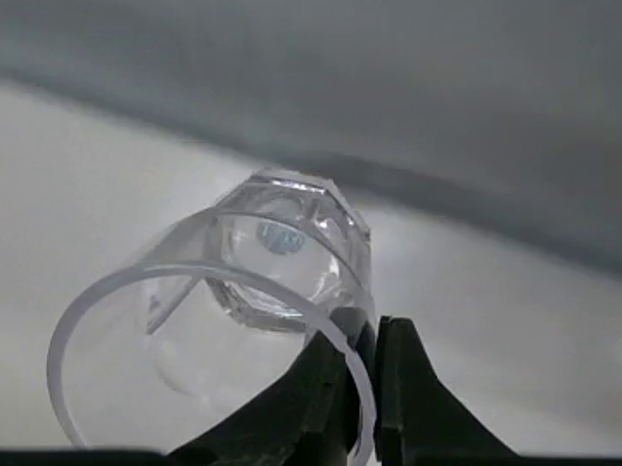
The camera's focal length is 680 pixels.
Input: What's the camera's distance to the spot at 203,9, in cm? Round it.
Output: 22
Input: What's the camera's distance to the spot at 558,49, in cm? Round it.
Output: 20
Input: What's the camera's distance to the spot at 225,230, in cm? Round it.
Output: 19
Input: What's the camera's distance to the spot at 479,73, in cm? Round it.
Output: 20
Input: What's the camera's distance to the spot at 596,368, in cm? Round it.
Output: 23
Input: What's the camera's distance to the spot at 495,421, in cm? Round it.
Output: 25
